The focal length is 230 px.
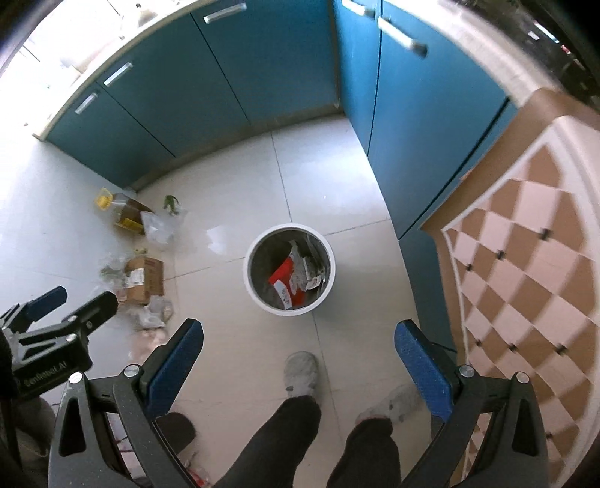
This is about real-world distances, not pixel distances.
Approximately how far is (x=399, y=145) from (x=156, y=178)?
44.01 inches

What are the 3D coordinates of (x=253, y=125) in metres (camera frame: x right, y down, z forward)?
(-0.194, -0.540, 0.876)

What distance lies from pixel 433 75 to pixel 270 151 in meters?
0.788

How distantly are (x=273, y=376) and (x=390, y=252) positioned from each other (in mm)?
586

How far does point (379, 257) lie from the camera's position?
74.3cm

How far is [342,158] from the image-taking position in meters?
0.843

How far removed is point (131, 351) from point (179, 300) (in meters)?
0.340

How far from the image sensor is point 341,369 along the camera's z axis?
2.269 ft

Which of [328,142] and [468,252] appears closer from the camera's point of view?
[468,252]

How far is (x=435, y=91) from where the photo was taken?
0.233 metres

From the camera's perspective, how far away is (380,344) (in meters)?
0.684

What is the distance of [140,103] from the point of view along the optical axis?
0.550m

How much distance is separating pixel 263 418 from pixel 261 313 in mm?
414

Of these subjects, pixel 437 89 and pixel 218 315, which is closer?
pixel 437 89

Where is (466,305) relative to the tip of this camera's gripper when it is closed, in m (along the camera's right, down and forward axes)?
(0.245, 0.041, 0.141)

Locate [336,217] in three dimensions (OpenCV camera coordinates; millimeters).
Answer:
(132, -124, 801)

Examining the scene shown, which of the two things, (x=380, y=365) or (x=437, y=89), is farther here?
(x=380, y=365)

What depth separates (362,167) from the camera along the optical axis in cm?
81.7

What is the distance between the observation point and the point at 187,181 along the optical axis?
97.9 centimetres

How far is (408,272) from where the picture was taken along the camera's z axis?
667 mm

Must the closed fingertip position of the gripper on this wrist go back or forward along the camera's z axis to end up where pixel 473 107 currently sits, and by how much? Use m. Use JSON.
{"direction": "forward", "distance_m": 0.043}

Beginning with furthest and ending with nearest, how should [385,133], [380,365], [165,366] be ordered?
1. [380,365]
2. [385,133]
3. [165,366]

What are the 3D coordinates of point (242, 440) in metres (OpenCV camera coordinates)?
(-0.227, 0.757, 0.690)

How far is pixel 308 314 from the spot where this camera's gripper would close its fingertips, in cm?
64.6

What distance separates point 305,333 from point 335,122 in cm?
84.8

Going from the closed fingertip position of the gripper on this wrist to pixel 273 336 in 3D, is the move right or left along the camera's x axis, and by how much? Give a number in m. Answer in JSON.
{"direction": "left", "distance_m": 0.086}

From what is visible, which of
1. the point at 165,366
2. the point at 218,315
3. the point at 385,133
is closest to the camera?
the point at 165,366
